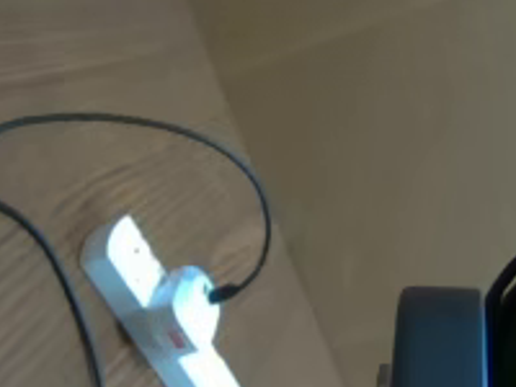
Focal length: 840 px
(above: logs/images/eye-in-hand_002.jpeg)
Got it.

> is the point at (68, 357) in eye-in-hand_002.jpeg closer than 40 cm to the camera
no
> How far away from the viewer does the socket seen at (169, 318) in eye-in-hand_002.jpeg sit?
around 62.3 cm
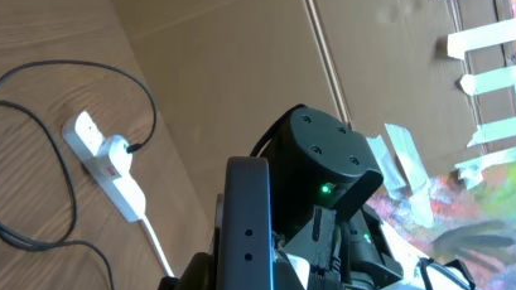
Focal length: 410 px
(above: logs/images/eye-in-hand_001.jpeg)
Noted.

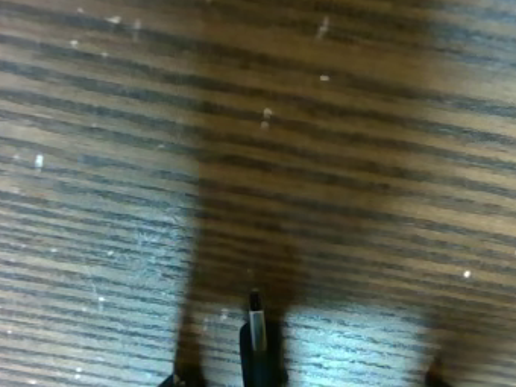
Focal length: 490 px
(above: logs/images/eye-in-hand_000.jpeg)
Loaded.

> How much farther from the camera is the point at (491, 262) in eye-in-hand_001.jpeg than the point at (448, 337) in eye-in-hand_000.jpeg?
112.3 cm
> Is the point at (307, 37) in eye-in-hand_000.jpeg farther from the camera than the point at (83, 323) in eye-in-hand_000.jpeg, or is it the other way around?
the point at (83, 323) in eye-in-hand_000.jpeg
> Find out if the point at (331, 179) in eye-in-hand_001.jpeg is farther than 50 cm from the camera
no
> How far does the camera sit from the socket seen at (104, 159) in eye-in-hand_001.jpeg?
around 58.6 cm
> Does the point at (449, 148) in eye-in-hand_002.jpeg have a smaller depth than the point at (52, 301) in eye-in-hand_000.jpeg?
no
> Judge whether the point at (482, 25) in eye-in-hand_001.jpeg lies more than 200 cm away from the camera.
no
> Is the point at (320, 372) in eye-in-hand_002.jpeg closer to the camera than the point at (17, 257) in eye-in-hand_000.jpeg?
no
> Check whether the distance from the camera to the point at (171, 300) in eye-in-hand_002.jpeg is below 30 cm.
no
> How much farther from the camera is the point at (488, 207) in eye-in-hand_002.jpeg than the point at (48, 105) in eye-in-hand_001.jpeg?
44.7 cm
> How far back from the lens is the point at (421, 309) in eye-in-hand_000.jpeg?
around 8.4 cm
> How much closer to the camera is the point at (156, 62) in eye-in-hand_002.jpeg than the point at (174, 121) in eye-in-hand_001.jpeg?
16.4 cm
